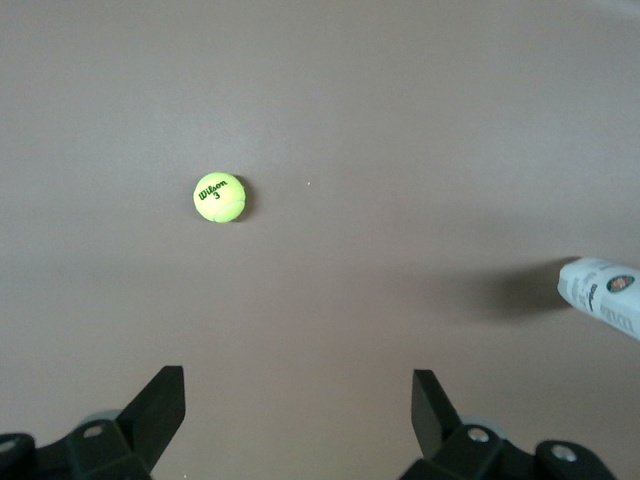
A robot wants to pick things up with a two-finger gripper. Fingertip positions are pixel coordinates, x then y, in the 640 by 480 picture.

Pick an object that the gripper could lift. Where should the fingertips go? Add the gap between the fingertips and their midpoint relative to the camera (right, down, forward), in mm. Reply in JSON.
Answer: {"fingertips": [[217, 166], [227, 228]], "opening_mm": 86, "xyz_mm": [-139, -64, 536]}

